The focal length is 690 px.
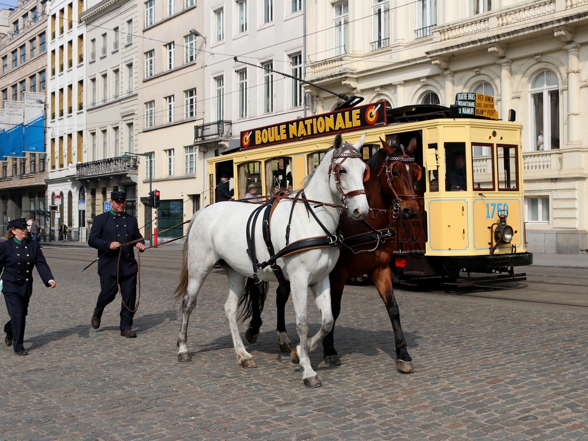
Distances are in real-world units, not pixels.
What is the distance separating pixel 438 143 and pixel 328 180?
6.87 meters

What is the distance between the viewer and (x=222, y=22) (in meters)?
40.3

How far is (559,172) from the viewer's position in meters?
23.8

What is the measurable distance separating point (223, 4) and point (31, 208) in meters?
36.0

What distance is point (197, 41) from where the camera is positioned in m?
41.8

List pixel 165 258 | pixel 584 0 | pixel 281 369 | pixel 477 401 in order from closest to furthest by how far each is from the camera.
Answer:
pixel 477 401, pixel 281 369, pixel 584 0, pixel 165 258

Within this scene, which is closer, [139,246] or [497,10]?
[139,246]

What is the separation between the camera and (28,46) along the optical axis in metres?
67.6

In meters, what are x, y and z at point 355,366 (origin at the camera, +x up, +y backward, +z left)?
(-1.44, -6.79, -0.60)

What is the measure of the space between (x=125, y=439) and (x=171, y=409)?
2.34ft

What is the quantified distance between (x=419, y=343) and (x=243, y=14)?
110 ft

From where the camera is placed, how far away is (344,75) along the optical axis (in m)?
31.1

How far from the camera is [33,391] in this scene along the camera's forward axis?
6.04m

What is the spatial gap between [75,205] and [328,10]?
3159 cm

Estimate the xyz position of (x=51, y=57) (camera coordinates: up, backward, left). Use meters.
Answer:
(14.77, -62.07, 21.92)

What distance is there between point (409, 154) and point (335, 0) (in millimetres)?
27564

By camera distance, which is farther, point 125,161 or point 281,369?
point 125,161

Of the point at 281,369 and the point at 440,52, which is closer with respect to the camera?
the point at 281,369

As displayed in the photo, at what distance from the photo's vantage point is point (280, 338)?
765cm

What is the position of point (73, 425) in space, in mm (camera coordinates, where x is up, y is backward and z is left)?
(-1495, -5003, 1606)

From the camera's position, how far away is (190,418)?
16.8 feet

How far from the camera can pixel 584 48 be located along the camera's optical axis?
76.5 feet

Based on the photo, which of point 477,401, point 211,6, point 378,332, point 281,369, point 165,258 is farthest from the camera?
point 211,6
